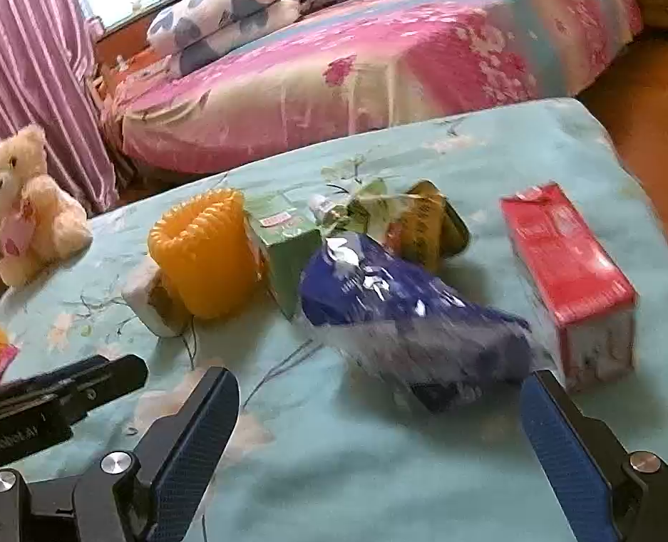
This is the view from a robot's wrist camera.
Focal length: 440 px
the spot at pixel (x=329, y=28) camera depth = 1.1 m
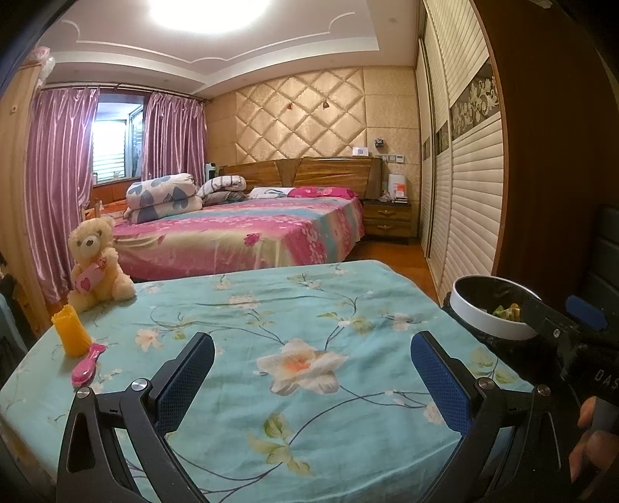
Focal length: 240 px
the spot at pixel (x=378, y=232) camera depth = 2.5 m
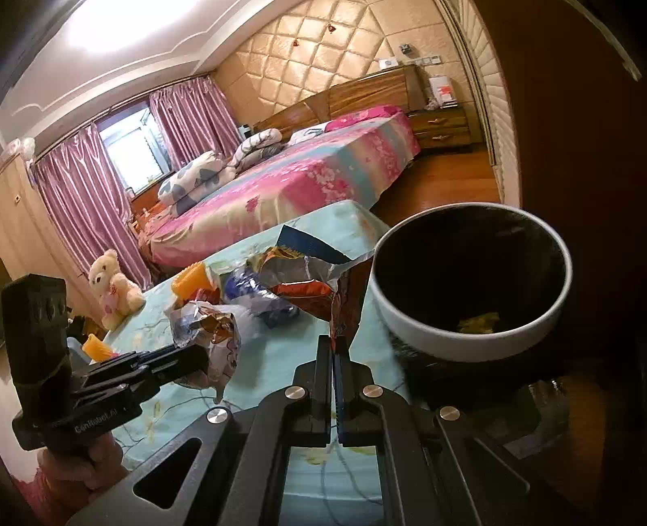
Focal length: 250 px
the spot at pixel (x=531, y=230) camera depth = 0.2 m
